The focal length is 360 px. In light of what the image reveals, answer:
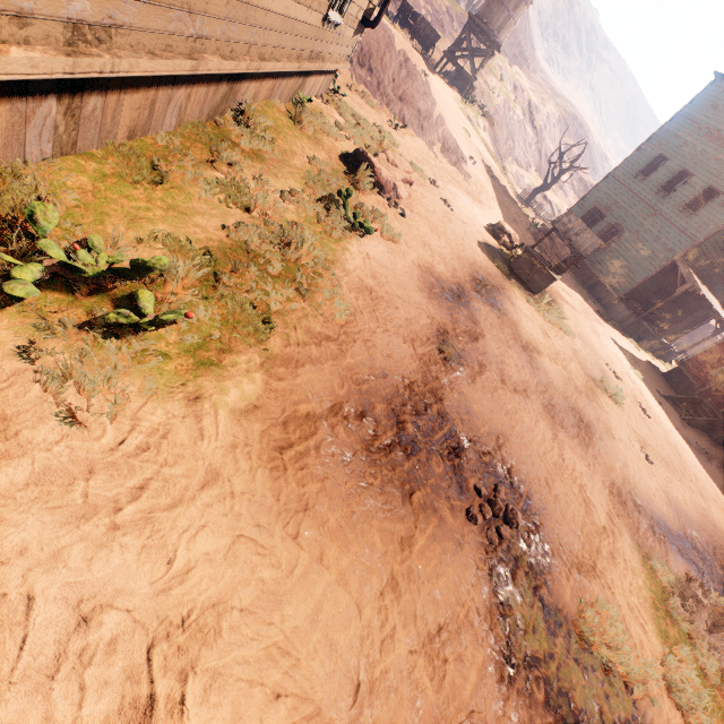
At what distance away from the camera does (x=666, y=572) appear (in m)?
5.62

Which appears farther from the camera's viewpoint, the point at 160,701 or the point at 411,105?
the point at 411,105

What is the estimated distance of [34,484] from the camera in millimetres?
1940

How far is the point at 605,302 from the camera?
21188mm

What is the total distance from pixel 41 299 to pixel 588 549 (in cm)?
644

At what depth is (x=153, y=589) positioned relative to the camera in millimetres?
1978

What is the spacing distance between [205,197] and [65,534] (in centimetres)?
377

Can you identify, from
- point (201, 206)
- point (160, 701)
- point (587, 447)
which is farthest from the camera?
point (587, 447)

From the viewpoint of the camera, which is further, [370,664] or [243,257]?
[243,257]

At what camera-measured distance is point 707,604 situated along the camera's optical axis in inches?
186

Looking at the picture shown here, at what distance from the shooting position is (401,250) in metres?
7.25

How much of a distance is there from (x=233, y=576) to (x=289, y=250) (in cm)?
367

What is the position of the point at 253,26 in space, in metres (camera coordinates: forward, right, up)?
(4.86, -1.45, 4.50)

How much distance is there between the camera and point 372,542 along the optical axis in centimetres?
296

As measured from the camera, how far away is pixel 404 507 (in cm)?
338

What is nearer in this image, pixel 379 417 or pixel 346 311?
pixel 379 417

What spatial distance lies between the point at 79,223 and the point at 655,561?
8.40 meters

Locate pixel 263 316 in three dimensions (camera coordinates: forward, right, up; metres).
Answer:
(3.75, -1.02, 0.47)

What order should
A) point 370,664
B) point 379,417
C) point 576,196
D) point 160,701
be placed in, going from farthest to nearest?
point 576,196, point 379,417, point 370,664, point 160,701

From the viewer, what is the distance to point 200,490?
241cm

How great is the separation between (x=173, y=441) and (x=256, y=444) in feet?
1.96

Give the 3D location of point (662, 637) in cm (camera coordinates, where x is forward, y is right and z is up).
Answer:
(459, 381, -350)

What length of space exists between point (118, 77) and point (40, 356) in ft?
9.51
